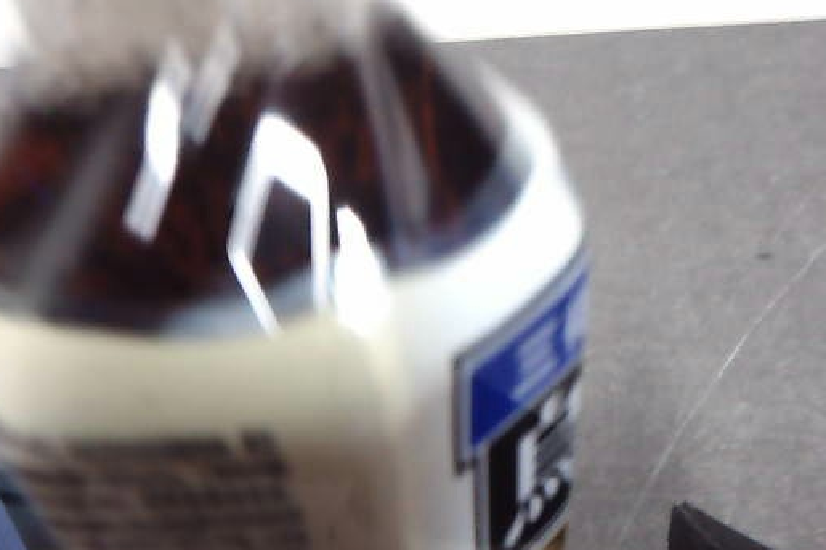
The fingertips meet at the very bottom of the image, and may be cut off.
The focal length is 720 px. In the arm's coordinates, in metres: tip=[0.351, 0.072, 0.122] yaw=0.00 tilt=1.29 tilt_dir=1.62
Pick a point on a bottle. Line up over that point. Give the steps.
Bottle: pixel (279, 377)
Going straight down, the gripper lands at: (408, 530)
Error right in the picture ≈ -0.003 m
Error up in the picture ≈ -0.031 m (measured parallel to the ground, though from here the point appears above the landing spot)
Picture right, in the arm's axes = (cos(yaw), sin(yaw)) = (cos(0.00), sin(0.00)) = (1.000, 0.000)
Picture up, in the arm's axes = (-sin(yaw), cos(yaw)) = (0.000, 1.000)
Move = error right · picture right + error up · picture up = -0.003 · (1.000, 0.000) + (-0.031) · (0.000, 1.000) = (-0.003, -0.031) m
Goal = tip + move = (0.351, 0.072) + (-0.003, -0.031) = (0.348, 0.041) m
Distance to move = √((-0.003)² + (-0.031)²) = 0.031 m
Lined up to begin with (within 0.02 m)? 0.031 ≥ 0.02, so no
